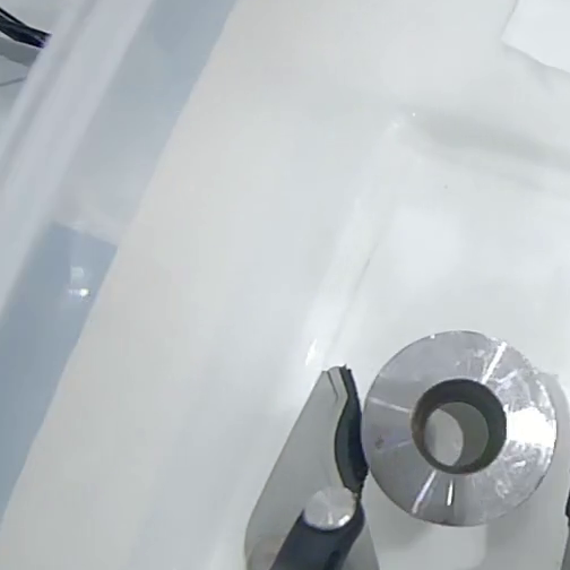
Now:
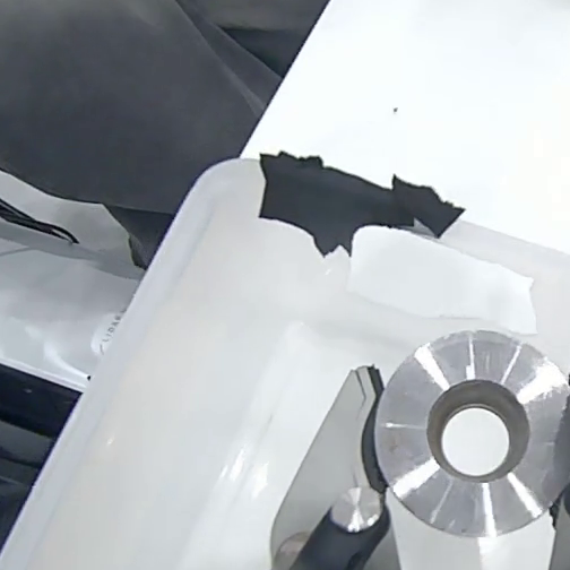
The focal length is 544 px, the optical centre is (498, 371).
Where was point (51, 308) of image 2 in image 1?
hidden
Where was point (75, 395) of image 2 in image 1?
[112, 251]
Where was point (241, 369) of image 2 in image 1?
[321, 189]
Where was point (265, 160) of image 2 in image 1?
out of view
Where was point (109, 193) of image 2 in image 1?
out of view
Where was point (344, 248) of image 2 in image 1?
out of view
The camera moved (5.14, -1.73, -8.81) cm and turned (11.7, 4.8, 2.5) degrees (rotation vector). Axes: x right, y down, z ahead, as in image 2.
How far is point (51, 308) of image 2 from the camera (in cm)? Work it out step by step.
Same point in image 1: hidden, so can't triangulate
Estimated depth ≈ 46.9 cm
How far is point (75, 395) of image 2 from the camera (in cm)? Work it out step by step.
Same point in image 1: (112, 251)
Lens distortion: too large to triangulate
Estimated depth ≈ 45.4 cm
